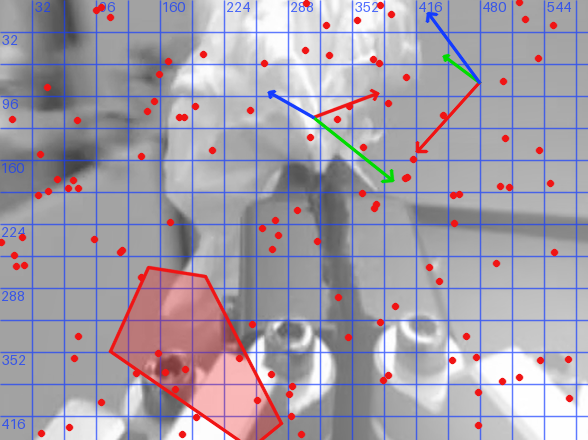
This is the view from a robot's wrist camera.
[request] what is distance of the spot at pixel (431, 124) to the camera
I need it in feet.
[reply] 5.6
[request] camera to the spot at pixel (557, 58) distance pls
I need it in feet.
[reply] 4.8
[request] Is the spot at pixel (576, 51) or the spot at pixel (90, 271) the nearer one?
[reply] spot at pixel (90, 271)
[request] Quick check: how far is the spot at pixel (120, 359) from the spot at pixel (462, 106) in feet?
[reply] 3.3
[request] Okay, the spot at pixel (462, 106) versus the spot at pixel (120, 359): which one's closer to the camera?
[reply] spot at pixel (120, 359)
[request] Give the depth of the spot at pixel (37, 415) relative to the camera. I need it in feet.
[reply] 3.7
